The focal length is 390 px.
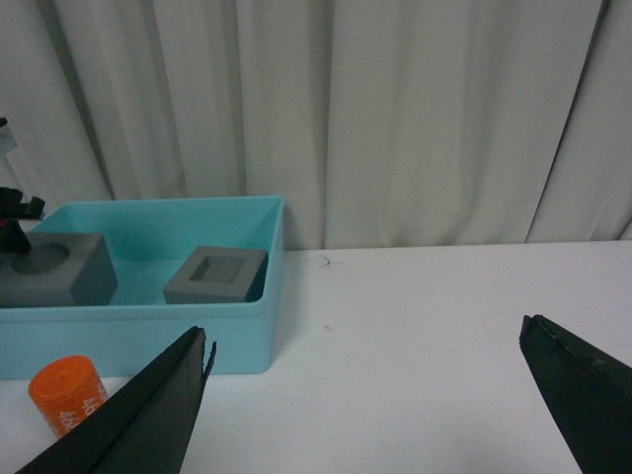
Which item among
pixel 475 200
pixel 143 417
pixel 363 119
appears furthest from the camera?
pixel 475 200

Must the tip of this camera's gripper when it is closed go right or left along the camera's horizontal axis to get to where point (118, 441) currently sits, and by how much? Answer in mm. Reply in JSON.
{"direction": "left", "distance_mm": 41}

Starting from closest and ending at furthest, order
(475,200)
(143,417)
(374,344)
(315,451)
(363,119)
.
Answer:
(143,417) < (315,451) < (374,344) < (363,119) < (475,200)

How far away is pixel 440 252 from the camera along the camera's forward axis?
0.611 m

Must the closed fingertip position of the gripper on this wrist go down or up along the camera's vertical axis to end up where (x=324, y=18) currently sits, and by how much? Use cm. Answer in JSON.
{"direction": "up", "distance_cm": 28.1}

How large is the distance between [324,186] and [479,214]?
24.1 cm

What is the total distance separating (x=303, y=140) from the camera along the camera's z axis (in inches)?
20.69

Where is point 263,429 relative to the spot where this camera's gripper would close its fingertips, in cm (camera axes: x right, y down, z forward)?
(-5.8, 15.2, 26.4)

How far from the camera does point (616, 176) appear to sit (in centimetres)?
54.4

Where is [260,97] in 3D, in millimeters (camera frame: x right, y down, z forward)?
(-70, -179, 485)

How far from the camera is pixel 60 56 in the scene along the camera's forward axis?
48.4 cm

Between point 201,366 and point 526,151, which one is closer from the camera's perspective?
point 201,366

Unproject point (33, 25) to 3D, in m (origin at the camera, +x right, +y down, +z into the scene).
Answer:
(-0.327, -0.250, 0.449)

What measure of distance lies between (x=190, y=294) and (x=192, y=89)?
0.255 m

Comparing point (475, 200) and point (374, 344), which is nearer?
point (374, 344)

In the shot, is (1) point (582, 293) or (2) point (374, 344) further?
(1) point (582, 293)

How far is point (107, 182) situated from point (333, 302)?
376 millimetres

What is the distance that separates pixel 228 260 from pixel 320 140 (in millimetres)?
202

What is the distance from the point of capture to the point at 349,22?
17.12 inches

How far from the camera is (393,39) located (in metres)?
0.446

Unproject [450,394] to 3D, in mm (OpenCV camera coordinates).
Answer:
(135, 154, 393)

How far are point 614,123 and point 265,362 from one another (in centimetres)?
52.4

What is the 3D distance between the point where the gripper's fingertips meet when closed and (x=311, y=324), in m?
0.391

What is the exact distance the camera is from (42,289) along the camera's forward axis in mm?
412

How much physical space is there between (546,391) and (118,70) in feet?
1.724

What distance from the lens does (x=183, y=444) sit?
0.087m

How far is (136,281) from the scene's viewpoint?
22.12 inches
